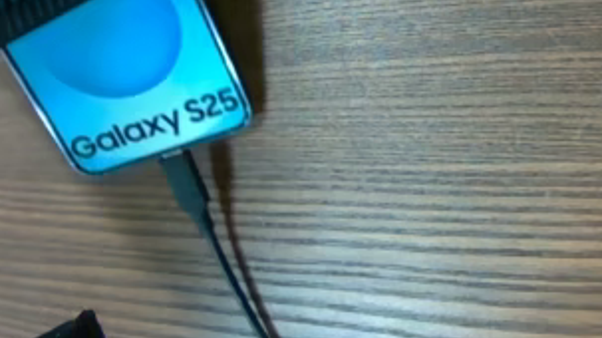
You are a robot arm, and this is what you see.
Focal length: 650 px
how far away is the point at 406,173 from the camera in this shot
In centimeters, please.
21.9 cm
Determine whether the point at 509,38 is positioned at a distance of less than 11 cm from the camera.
no
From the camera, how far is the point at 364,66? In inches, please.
8.5 in
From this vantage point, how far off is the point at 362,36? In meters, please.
0.214 m
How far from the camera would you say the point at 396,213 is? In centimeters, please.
22.7 cm
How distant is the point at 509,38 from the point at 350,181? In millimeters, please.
78 mm
